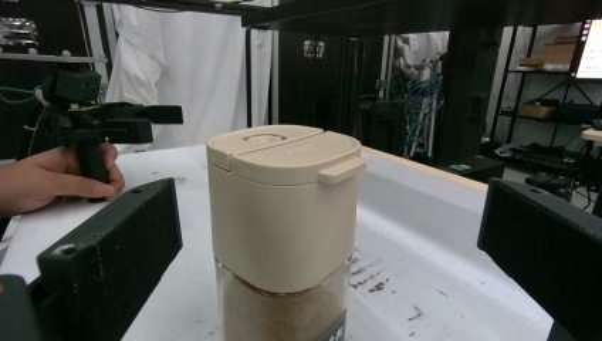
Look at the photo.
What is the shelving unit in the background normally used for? It is used for storing things.
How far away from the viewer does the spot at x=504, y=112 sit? 2.732 metres.
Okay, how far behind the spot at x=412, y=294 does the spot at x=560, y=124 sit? 2.389 metres.
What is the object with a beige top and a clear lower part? A seasoning jar
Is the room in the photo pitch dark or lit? It is lit
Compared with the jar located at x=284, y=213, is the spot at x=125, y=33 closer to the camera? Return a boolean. False
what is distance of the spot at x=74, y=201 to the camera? 0.371 metres.
